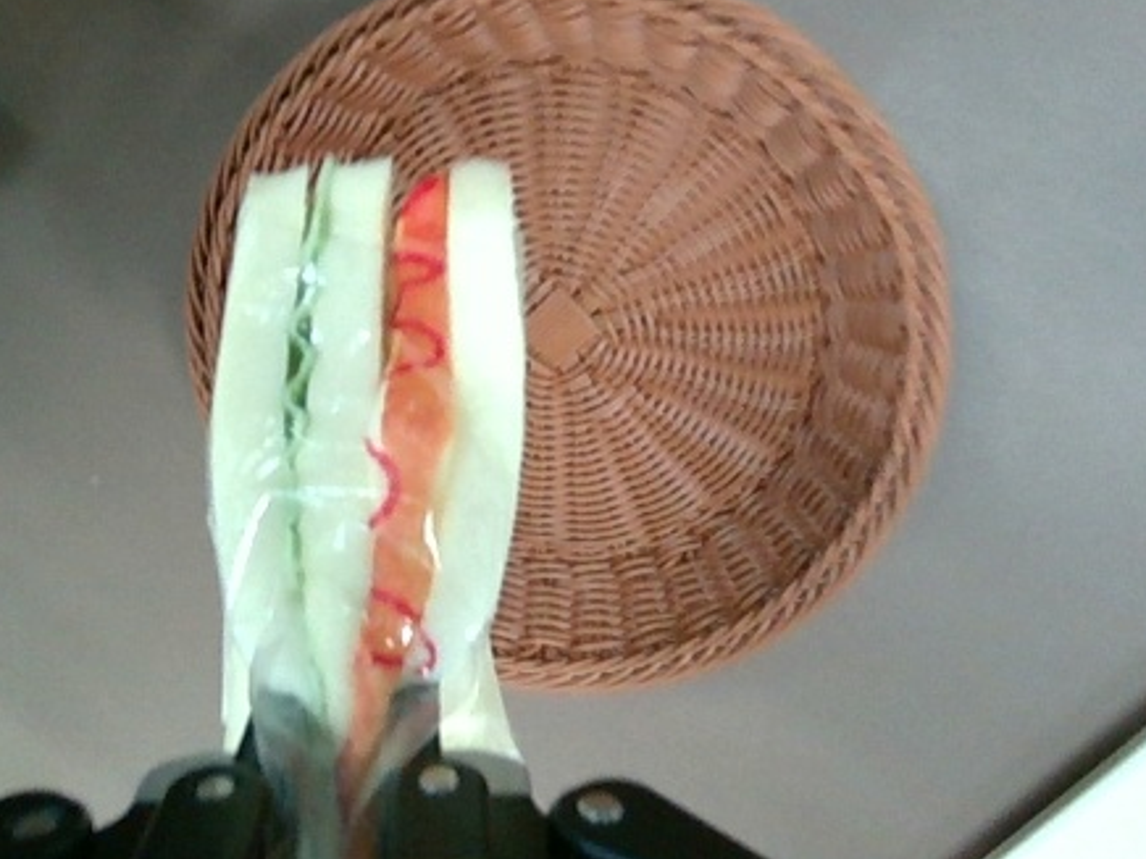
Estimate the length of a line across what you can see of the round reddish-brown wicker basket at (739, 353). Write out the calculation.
True size ~ 28.5 cm
Edges: (308, 48), (870, 551)
Size in the image = sqrt((870 - 308)**2 + (551 - 48)**2) = 754 px
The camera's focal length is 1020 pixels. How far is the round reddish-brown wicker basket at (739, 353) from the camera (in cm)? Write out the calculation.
Distance from the camera = focal length * true size / size in the image = 1020 * 28.5 / 754 = 38.6 cm
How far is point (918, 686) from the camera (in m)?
0.462
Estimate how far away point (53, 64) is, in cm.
45.0
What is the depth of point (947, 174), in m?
0.404
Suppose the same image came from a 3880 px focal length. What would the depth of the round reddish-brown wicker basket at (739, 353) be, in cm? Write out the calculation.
Distance from the camera = focal length * true size / size in the image = 3880 * 28.5 / 754 = 146.7 cm
